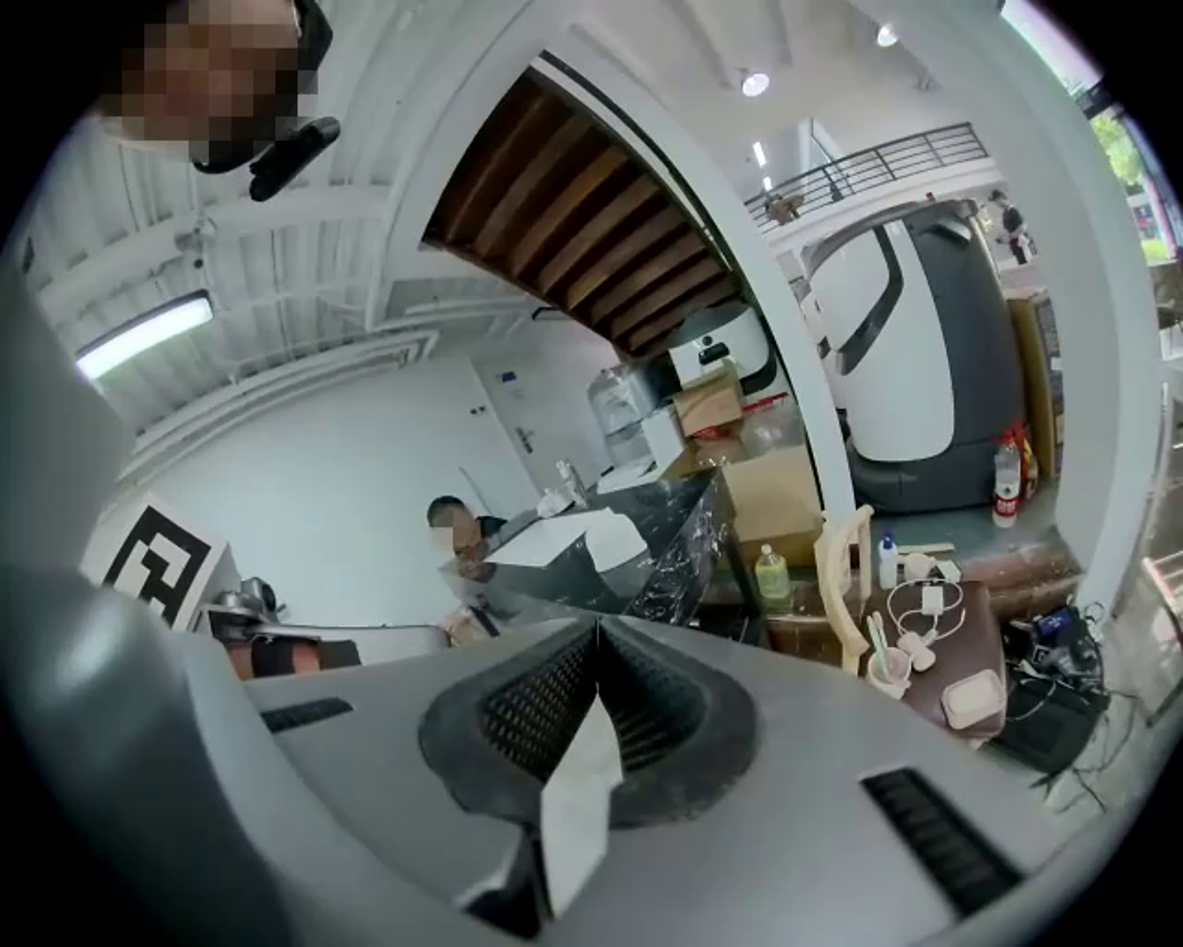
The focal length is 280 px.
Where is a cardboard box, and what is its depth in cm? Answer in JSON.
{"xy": [712, 400], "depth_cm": 126.6}
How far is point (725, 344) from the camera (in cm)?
131.1
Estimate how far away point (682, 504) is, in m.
0.587
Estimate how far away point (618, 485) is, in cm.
166.1
